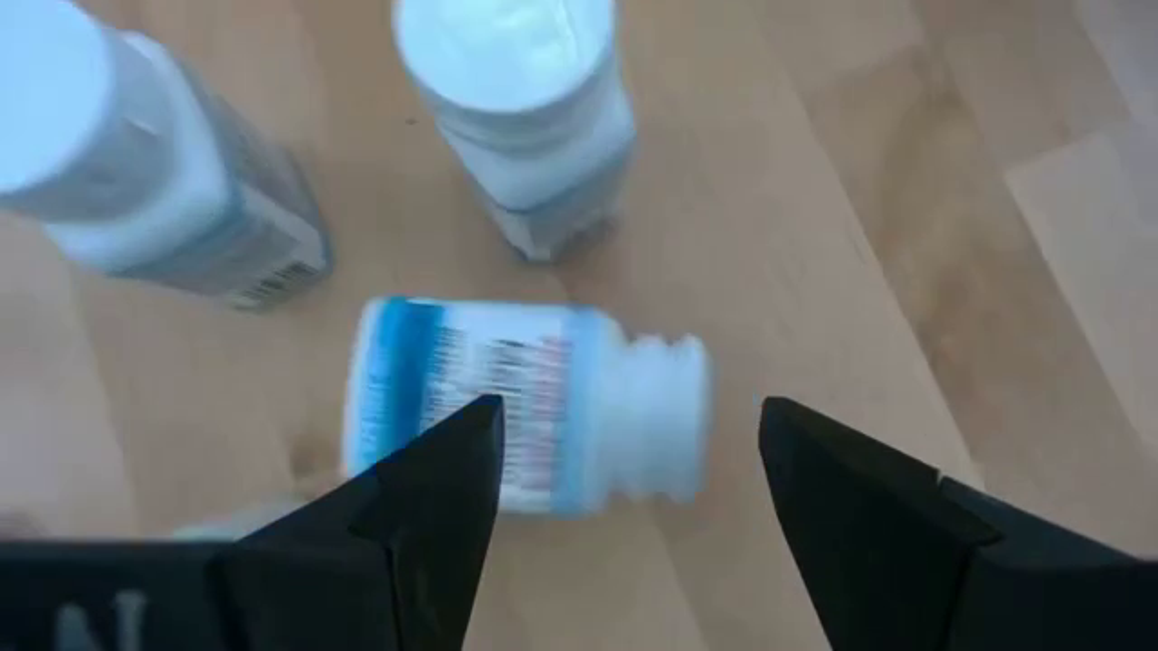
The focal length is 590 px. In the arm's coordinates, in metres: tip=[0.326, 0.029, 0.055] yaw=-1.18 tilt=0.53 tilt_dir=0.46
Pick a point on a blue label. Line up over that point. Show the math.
Blue label: at (525, 425)
Where the gripper would land: (630, 425)
Error right in the image: about -0.022 m
Error up in the image: about 0.000 m
Image right, in the arm's axes = (cos(yaw), sin(yaw)) = (cos(-1.18), sin(-1.18)) = (0.381, -0.925)
Image up, in the arm's axes = (-sin(yaw), cos(yaw)) = (0.925, 0.381)
Move = error right * image right + error up * image up = -0.022 * (0.381, -0.925) + 0.000 * (0.925, 0.381) = (-0.008, 0.020) m
Target = tip + move = (0.326, 0.029) + (-0.008, 0.020) = (0.318, 0.049) m
Length of the move = sqrt((-0.008)^2 + 0.020^2) = 0.022 m
Lined up to begin with (within 0.02 m)? 0.022 >= 0.02, so no
